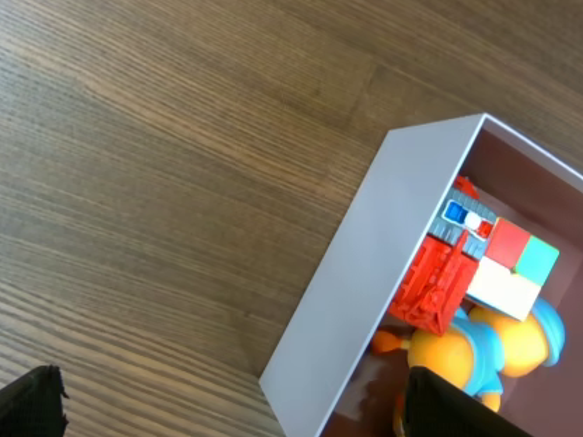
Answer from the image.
Is the multicoloured puzzle cube @ [520, 257] left or right of the gripper, and by how much, in millimetres? Roughly is fine. Format: JSON Count left as positive.
Answer:
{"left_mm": -169}
Looking at the gripper, is the yellow duck toy @ [489, 345] off to its left or its right? Format: JSON
Answer:
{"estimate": "right"}
how much further does the gripper need to advance to be level with the yellow duck toy @ [489, 345]
Answer in millimetres. Roughly is fine. Format: JSON
Answer:
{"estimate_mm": 145}
What is the depth gap between the gripper fingertips and the multicoloured puzzle cube @ [520, 257], along the approach direction only, in millimetres? Roughly is fine. Format: JSON
Answer:
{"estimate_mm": 162}
